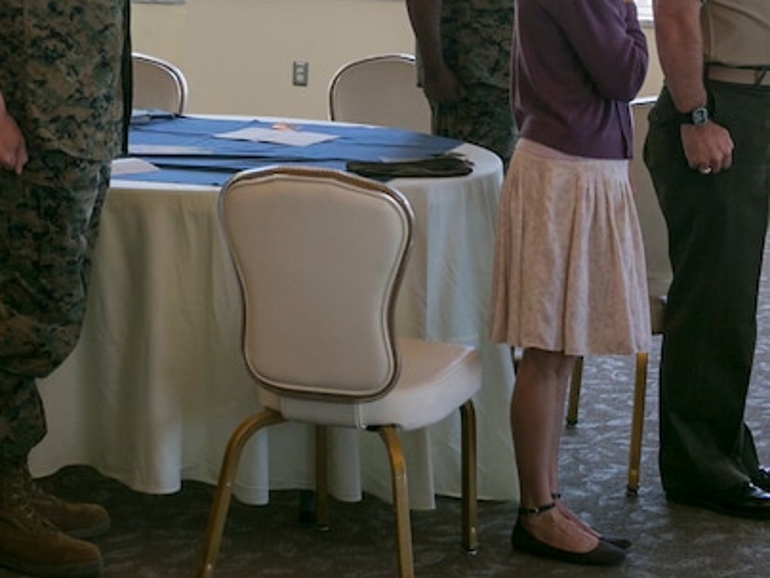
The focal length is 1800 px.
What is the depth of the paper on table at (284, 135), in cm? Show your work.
Endpoints: (216, 135), (337, 136)
Real size ≈ 32.5 cm
Size in the image = √((337 - 216)² + (136 - 135)²) = 121 px
Depth = focal length · real size / size in the image = 1800 · 32.5 / 121 = 483.5 cm
